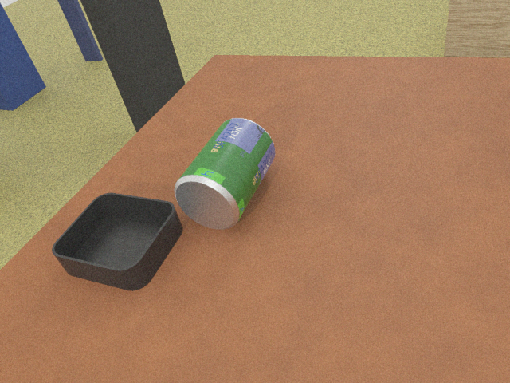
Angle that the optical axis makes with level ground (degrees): 40°
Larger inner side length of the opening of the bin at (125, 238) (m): 0.103 meters
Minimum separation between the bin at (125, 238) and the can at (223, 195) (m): 0.005 meters
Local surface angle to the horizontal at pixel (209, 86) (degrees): 0°
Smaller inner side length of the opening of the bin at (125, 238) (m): 0.091 meters
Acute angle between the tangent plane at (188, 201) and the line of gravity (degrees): 0°
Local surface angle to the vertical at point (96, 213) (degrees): 0°
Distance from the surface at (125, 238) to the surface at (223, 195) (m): 0.136 meters
